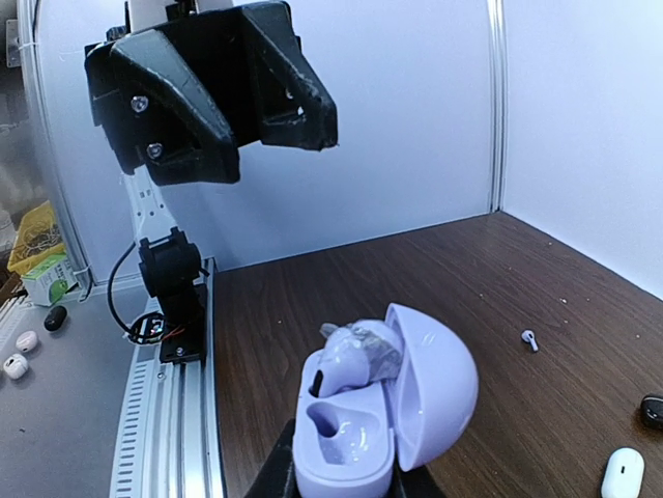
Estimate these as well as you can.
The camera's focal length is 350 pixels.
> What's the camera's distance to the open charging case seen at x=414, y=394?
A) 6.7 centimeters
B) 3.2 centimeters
A
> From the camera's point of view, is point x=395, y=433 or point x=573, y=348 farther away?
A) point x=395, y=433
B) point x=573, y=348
B
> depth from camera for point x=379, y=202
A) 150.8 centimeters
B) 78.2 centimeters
B
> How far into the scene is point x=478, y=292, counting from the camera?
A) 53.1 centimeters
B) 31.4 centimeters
A
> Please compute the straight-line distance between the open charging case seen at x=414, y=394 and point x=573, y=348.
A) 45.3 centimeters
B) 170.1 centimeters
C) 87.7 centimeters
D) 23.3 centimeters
A
